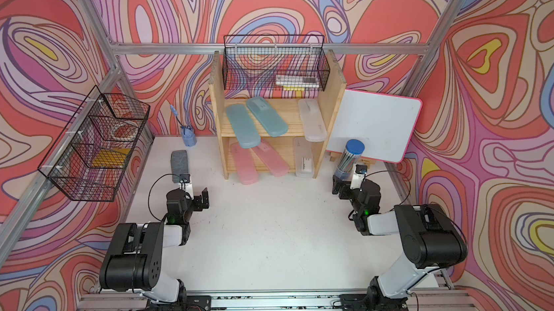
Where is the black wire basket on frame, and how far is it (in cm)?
(87, 162), 75.1 cm
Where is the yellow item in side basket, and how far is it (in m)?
(115, 157), 0.726 m
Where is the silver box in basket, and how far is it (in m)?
(288, 80), 0.824 m
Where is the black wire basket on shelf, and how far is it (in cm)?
(275, 62), 98.2 cm
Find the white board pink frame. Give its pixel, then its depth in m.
(384, 123), 1.039 m
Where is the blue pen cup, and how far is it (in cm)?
(190, 139), 114.4 cm
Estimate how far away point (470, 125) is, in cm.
75.4
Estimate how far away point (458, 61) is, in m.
0.803
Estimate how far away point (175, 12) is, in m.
0.839
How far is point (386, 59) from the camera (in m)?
0.969
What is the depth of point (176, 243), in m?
0.658
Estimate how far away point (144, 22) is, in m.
0.860
